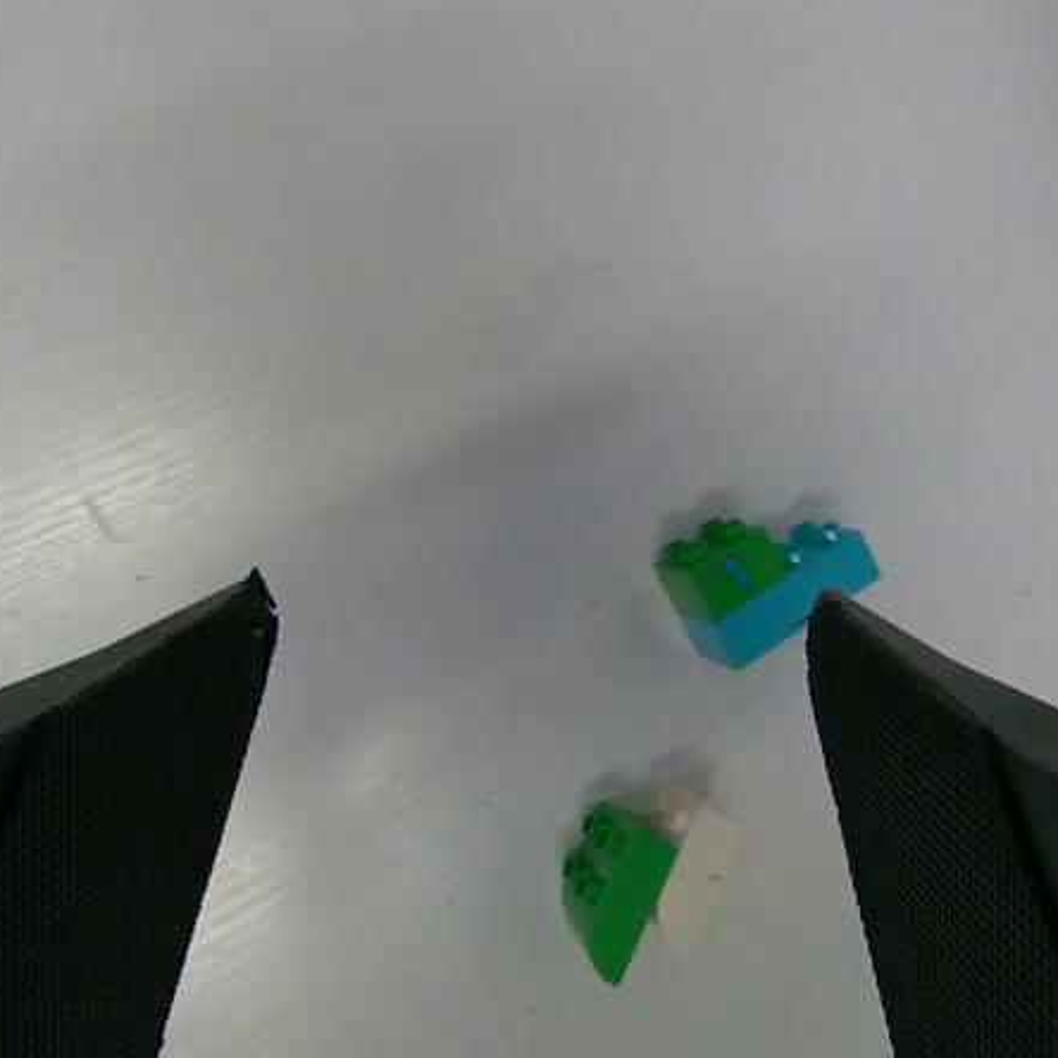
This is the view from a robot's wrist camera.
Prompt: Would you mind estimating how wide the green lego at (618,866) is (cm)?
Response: 3.3 centimetres

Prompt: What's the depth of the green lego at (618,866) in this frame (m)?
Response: 0.299 metres

